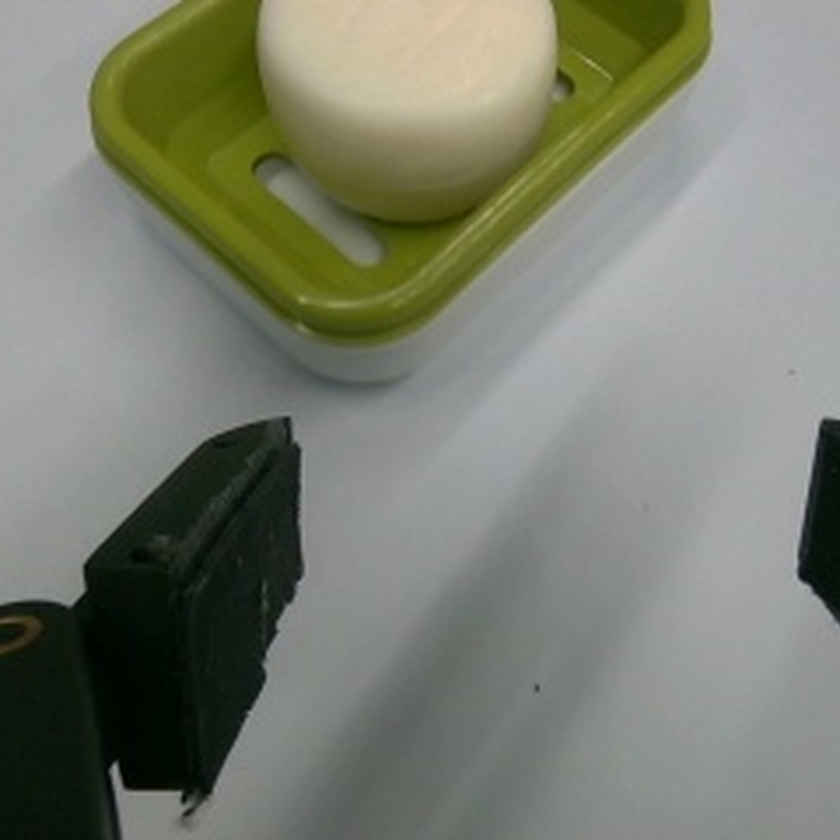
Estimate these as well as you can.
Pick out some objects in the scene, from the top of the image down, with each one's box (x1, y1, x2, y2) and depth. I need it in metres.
1. white soap bar: [256, 0, 556, 220], 0.150 m
2. green soap dish: [91, 0, 710, 382], 0.176 m

